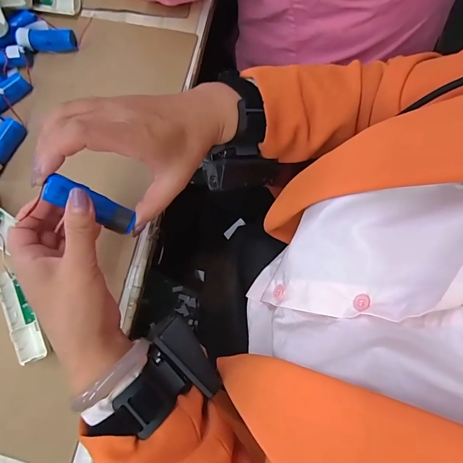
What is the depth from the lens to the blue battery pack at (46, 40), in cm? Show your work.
Edge pixels: (15, 39), (77, 41)
Actual size across the view ≈ 7.9 cm
Size in pixels = √((77 − 15)² + (41 − 39)²) = 62 px
Focal length ≈ 340 px
Distance = focal length × actual size / size in pixels = 340 × 7.9 / 62 = 43.3 cm
